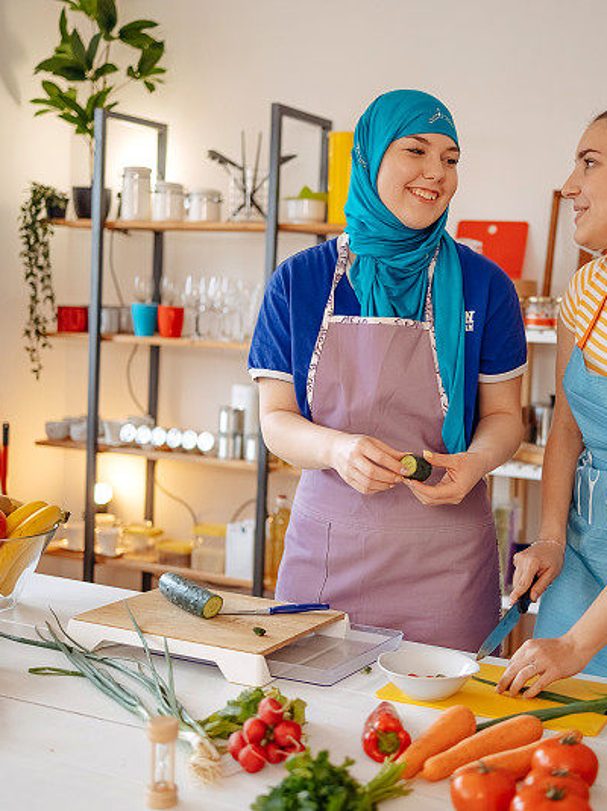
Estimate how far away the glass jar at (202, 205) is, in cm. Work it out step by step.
Edge pixels: (186, 205), (222, 205)
Physical span ~ 13.5 cm
Span in pixels = 222 - 186 = 36 px
Focal length ~ 1080 px
Depth = focal length * physical span / span in pixels = 1080 * 13.5 / 36 = 405.0 cm
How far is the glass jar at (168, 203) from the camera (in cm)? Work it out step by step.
Edge pixels: (167, 181), (167, 221)
Physical span ~ 15.1 cm
Span in pixels = 221 - 181 = 40 px
Depth = focal length * physical span / span in pixels = 1080 * 15.1 / 40 = 407.7 cm
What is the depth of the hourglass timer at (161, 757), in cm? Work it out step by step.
Edge pixels: (162, 715), (162, 810)
Physical span ~ 10.5 cm
Span in pixels = 810 - 715 = 95 px
Depth = focal length * physical span / span in pixels = 1080 * 10.5 / 95 = 119.4 cm
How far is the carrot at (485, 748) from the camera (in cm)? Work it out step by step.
Edge pixels: (417, 777), (543, 725)
Physical span ~ 16.3 cm
Span in pixels = sqrt((543 - 417)**2 + (777 - 725)**2) = 136 px
Depth = focal length * physical span / span in pixels = 1080 * 16.3 / 136 = 129.4 cm
